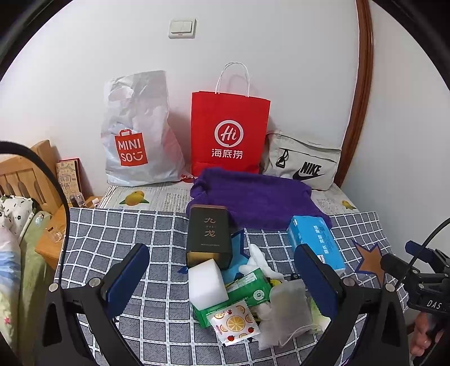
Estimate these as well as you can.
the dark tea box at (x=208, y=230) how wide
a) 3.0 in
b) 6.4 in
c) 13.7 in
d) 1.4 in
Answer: a
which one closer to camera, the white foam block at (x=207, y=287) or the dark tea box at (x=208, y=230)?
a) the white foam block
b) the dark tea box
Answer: a
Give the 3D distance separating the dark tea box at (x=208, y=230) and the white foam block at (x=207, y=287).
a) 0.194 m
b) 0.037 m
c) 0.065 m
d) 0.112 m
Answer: d
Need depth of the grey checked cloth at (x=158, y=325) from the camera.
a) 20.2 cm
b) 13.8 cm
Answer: a
